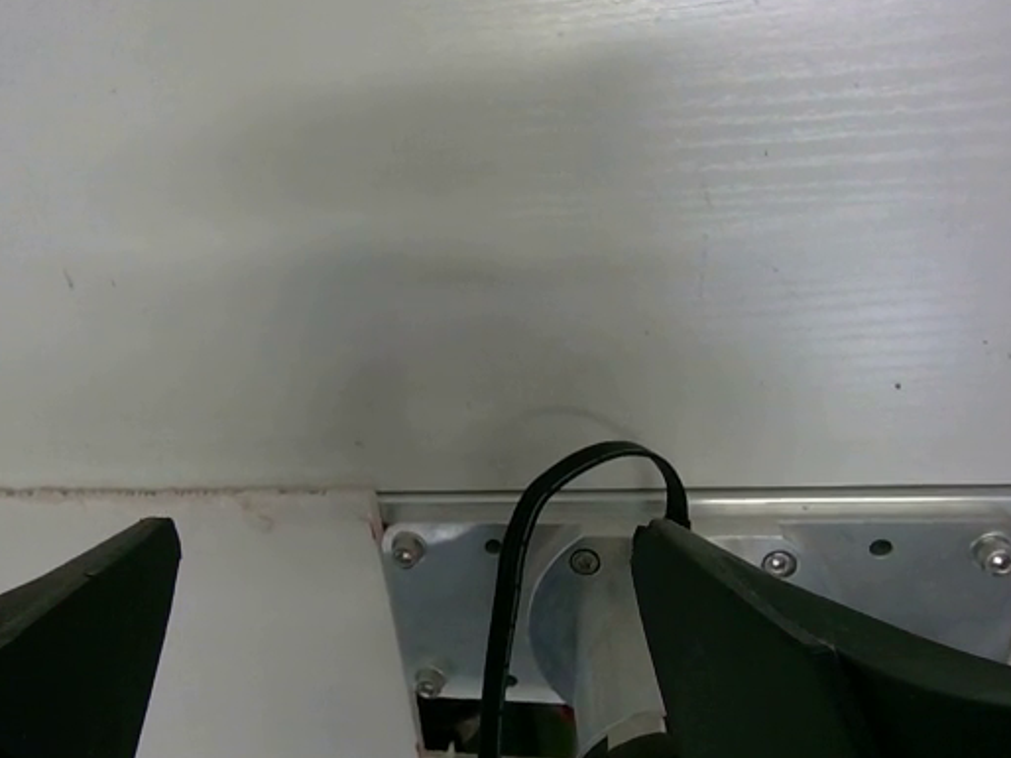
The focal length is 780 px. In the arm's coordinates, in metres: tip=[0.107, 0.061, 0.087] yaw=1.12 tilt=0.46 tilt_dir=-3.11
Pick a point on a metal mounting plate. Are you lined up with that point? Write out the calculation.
Metal mounting plate: at (890, 554)
Spot straight below the gripper: (482, 341)
Gap right in the image ~ 0.126 m
Gap up in the image ~ -0.052 m
Image right, in the arm's axes = (cos(yaw), sin(yaw)) = (cos(1.12), sin(1.12)) = (0.436, 0.900)
Image up, in the arm's axes = (-sin(yaw), cos(yaw)) = (-0.900, 0.436)
Move = gap right * image right + gap up * image up = 0.126 * (0.436, 0.900) + (-0.052) * (-0.900, 0.436) = (0.102, 0.091) m
Target = tip + move = (0.107, 0.061) + (0.102, 0.091) = (0.209, 0.152) m
Distance to move = sqrt(0.102**2 + 0.091**2) = 0.137 m
Lined up (within 0.02 m)? 0.137 >= 0.02, so no
